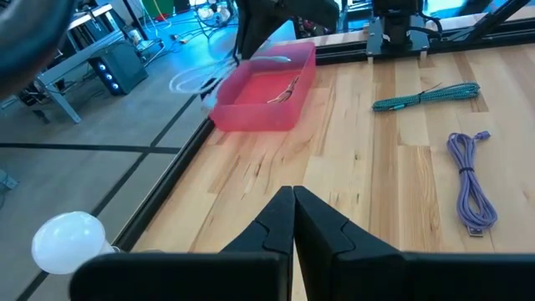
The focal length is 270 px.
### Left or right of the gripper: the pink bin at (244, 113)?
Left.

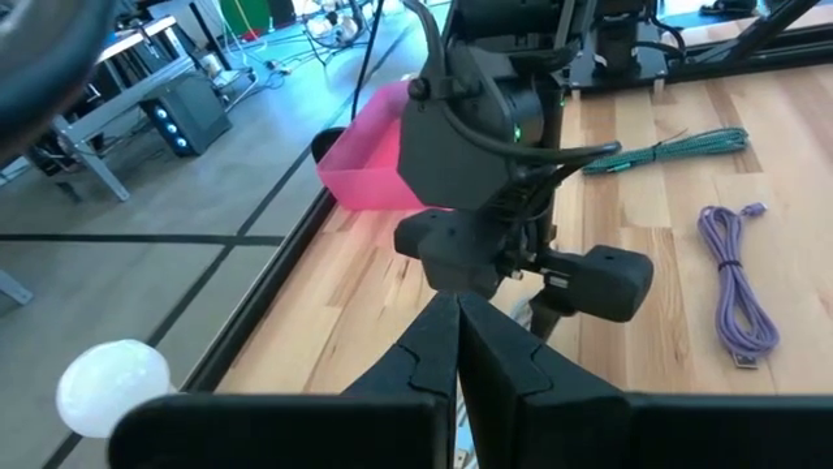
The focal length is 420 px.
### Left or right of the gripper: the pink bin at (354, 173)?
Left.

